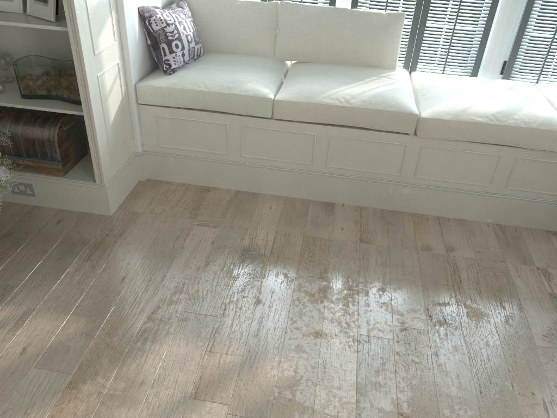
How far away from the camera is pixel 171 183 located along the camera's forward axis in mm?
2993

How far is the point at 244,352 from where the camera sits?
195cm

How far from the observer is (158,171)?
298 cm

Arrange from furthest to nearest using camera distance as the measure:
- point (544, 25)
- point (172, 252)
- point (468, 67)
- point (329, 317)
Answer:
point (468, 67) > point (544, 25) > point (172, 252) > point (329, 317)

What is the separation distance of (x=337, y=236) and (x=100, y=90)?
56.2 inches

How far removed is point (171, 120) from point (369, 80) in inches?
46.4

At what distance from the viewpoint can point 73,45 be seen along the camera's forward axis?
2.17 m

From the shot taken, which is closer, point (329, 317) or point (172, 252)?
point (329, 317)

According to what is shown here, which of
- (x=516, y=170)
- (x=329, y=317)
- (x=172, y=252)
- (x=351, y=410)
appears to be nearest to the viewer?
(x=351, y=410)

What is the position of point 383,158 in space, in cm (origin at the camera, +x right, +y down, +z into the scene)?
(59, -29, 271)

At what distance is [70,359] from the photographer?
1877 mm

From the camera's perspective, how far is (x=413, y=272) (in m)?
2.41

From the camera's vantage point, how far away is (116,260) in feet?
7.77

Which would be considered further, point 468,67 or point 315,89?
point 468,67

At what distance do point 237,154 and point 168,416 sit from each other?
1.55m

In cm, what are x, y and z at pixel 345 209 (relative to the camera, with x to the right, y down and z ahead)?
(40, 0, 286)

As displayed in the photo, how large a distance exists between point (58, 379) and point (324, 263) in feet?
4.20

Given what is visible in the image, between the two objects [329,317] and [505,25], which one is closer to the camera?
[329,317]

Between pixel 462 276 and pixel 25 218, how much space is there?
7.60 ft

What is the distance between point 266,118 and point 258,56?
604mm

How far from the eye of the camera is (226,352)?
76.5 inches

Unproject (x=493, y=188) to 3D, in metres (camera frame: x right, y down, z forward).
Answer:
(1.21, -0.11, 2.71)

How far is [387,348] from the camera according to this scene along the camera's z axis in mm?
2005
